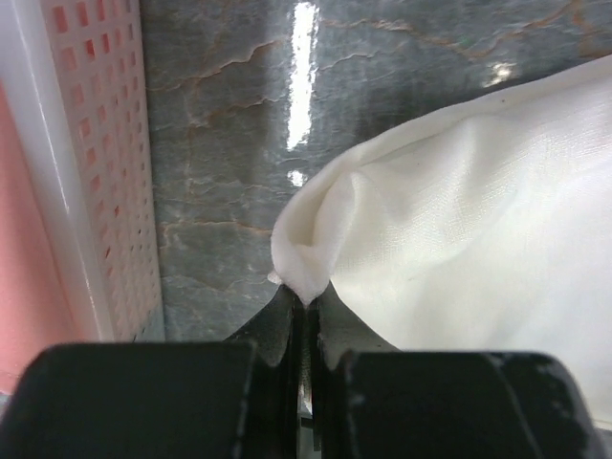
* **closer to camera (the spot at pixel column 293, row 131 vs the spot at pixel column 423, row 36):** spot at pixel column 423, row 36
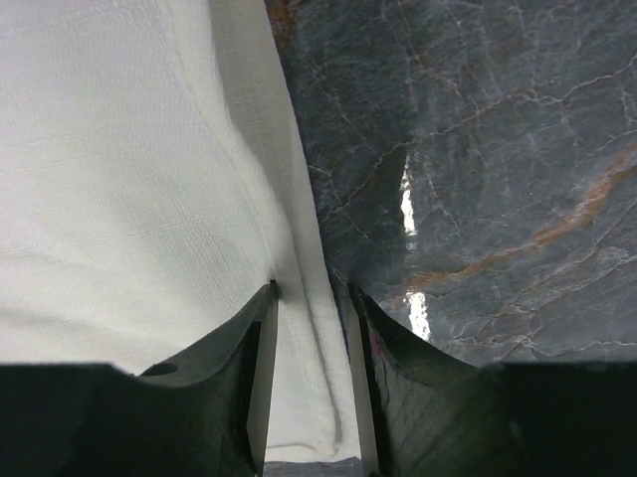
* **closer to camera (the spot at pixel column 265, row 209 vs the spot at pixel column 326, row 71):** spot at pixel column 326, row 71
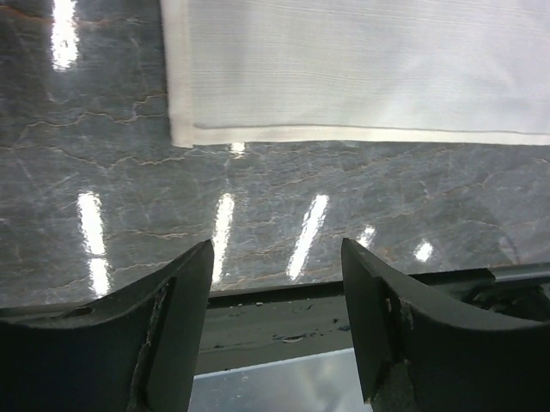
* **closer to camera (the spot at pixel column 26, row 307 vs the spot at pixel column 228, row 59):** spot at pixel column 228, row 59
